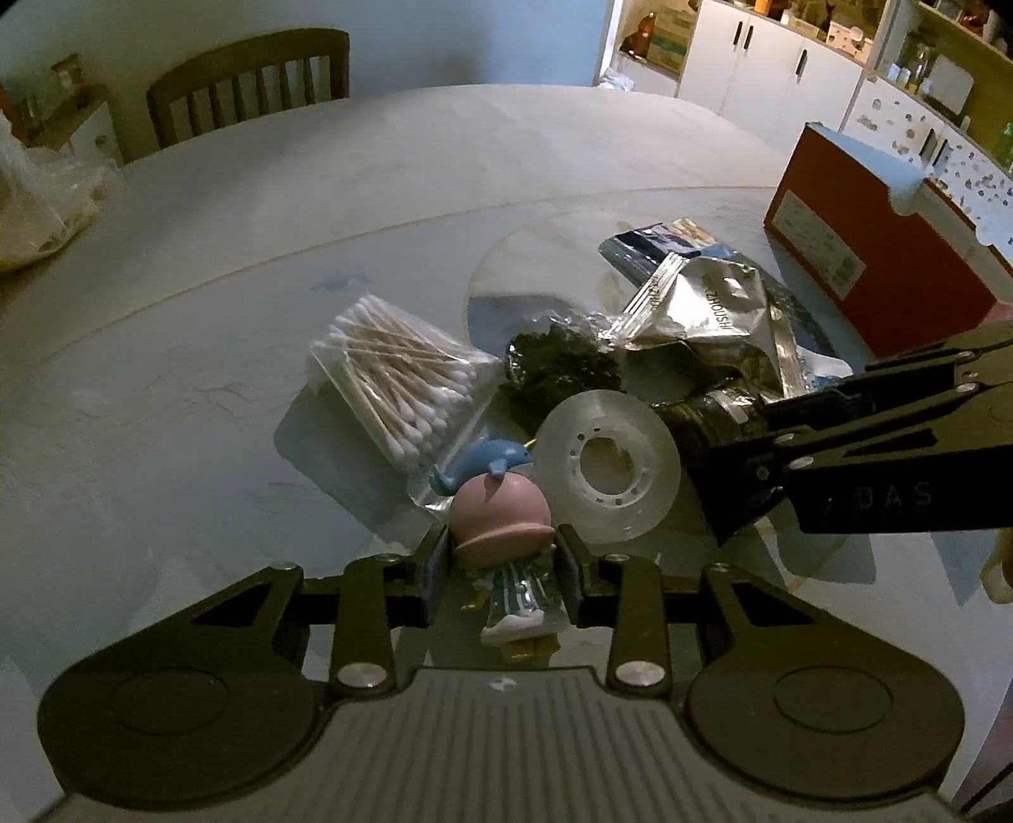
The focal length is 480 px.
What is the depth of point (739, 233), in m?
0.337
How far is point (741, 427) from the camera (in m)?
0.175
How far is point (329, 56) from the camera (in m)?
0.753
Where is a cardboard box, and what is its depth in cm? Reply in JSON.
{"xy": [877, 207], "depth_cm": 23.6}
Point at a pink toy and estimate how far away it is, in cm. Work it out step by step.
Position in the image: (501, 521)
Edge pixels: (449, 529), (548, 507)
Size in pixels = sqrt((548 - 449)**2 + (529 - 507)**2) = 101 px
Physical size ~ 3.2 cm
Distance = focal length * physical size / size in pixels = 480 * 3.2 / 101 = 15.2 cm
